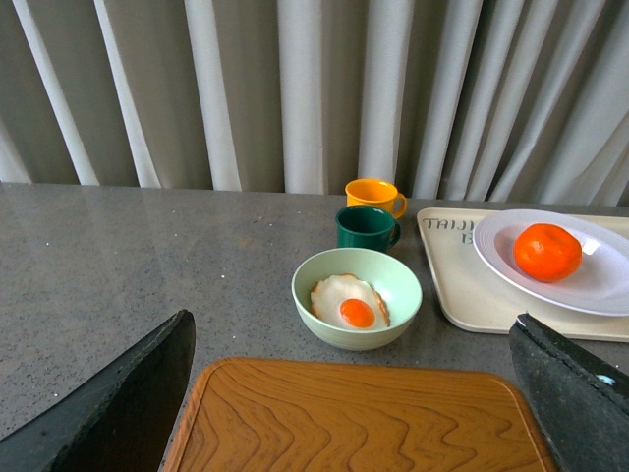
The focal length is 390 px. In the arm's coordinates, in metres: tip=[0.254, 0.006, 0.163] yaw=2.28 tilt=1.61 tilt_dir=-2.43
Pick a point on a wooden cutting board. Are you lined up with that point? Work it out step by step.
Wooden cutting board: at (354, 418)
Going straight down, the gripper lands: below the picture
Gap right in the picture ≈ 0.032 m
Gap up in the picture ≈ 0.137 m
Picture right, in the arm's axes = (cos(yaw), sin(yaw)) = (cos(2.28), sin(2.28)) = (-0.651, 0.759)
Picture up, in the arm's axes = (-sin(yaw), cos(yaw)) = (-0.759, -0.651)
Move = gap right * picture right + gap up * picture up = 0.032 * (-0.651, 0.759) + 0.137 * (-0.759, -0.651) = (-0.125, -0.065) m
New position = tip + move = (0.254, 0.006) + (-0.125, -0.065) = (0.129, -0.059) m
Length of the move = sqrt((-0.125)^2 + (-0.065)^2) = 0.141 m
Lined up (within 0.02 m)? 0.141 >= 0.02, so no
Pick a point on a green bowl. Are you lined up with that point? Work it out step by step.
Green bowl: at (398, 296)
Going straight down, the gripper lands: below the picture
Gap right in the picture ≈ 0.090 m
Gap up in the picture ≈ 0.269 m
Picture right, in the arm's axes = (cos(yaw), sin(yaw)) = (cos(2.28), sin(2.28)) = (-0.651, 0.759)
Picture up, in the arm's axes = (-sin(yaw), cos(yaw)) = (-0.759, -0.651)
Move = gap right * picture right + gap up * picture up = 0.090 * (-0.651, 0.759) + 0.269 * (-0.759, -0.651) = (-0.263, -0.107) m
New position = tip + move = (0.254, 0.006) + (-0.263, -0.107) = (-0.009, -0.101) m
Length of the move = sqrt((-0.263)^2 + (-0.107)^2) = 0.284 m
Lined up (within 0.02 m)? 0.284 >= 0.02, so no
